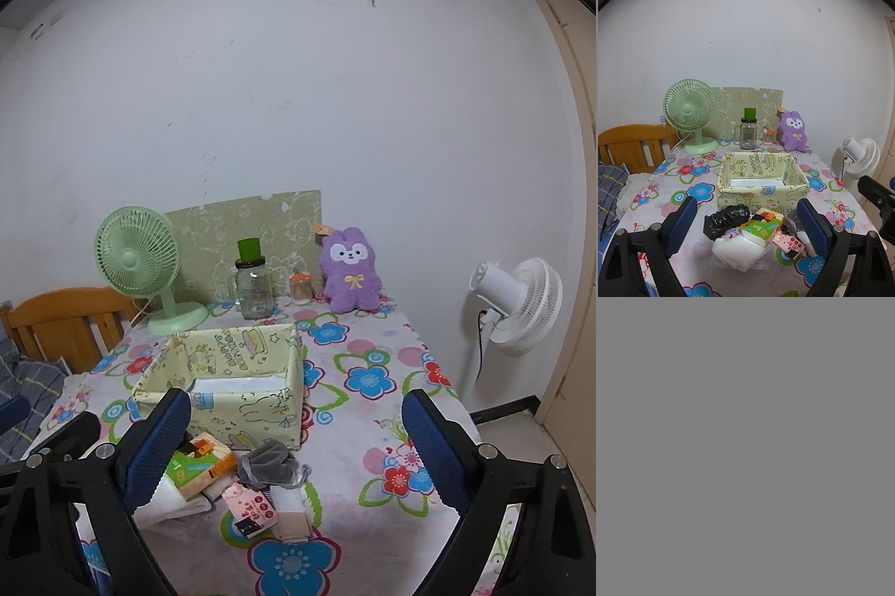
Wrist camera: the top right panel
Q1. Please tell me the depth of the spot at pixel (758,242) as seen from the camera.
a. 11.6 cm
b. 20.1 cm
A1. b

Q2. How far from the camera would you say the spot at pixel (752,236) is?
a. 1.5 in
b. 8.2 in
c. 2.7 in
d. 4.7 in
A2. b

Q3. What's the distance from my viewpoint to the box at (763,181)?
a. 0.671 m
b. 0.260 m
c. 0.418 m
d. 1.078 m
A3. c

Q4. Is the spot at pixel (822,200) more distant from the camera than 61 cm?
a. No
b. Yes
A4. a

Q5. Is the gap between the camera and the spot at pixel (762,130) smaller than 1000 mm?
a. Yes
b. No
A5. a

